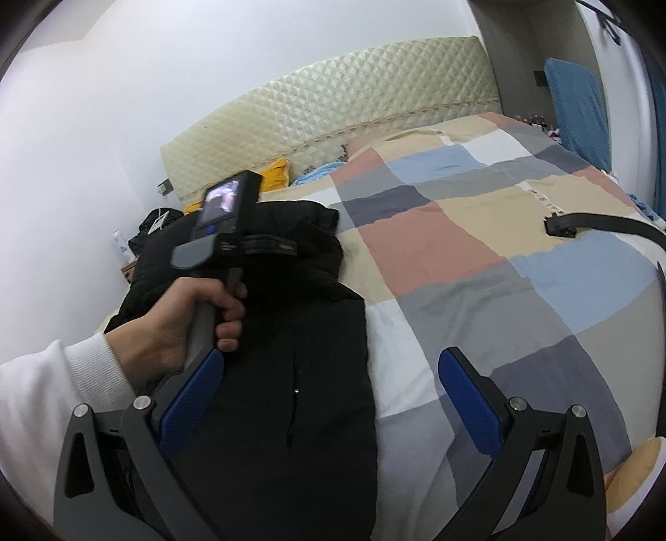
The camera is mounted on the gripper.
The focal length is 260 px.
How far does the camera sit from point (240,308)? Answer in centimeters. Tell me briefly.

Estimated at 26.0 centimeters.

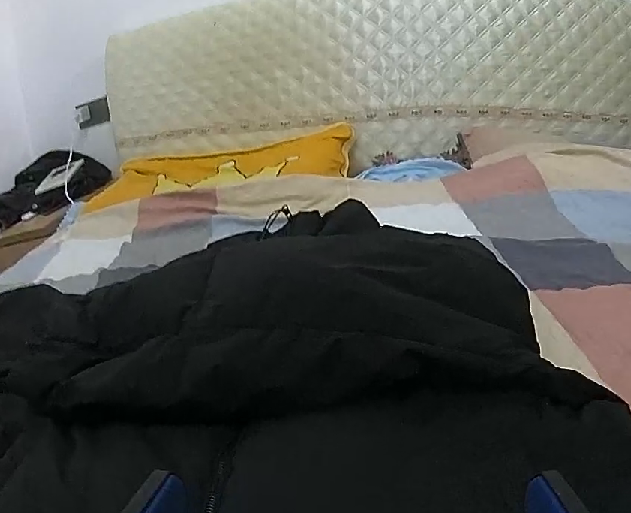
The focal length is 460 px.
How far does the camera sit from point (519,188)? Answer in centimeters. Tell me briefly.

Estimated at 79.1 centimeters.

